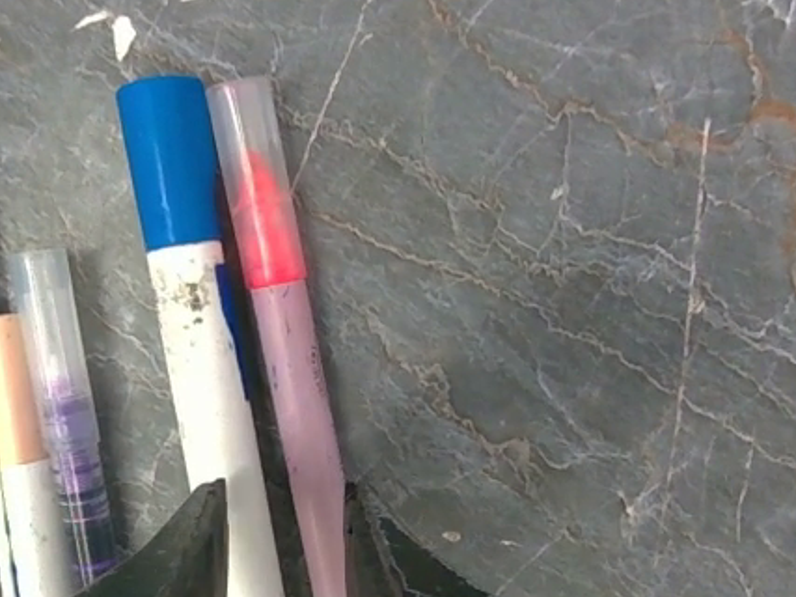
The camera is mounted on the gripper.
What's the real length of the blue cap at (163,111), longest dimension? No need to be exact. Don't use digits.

Thirty-one millimetres

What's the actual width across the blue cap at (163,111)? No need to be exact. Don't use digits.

Sixteen millimetres

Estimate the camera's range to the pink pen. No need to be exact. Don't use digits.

One hundred fifty-one millimetres

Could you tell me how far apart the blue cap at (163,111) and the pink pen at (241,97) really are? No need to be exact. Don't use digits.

Fifteen millimetres

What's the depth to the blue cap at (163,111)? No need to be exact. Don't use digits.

One hundred forty-eight millimetres

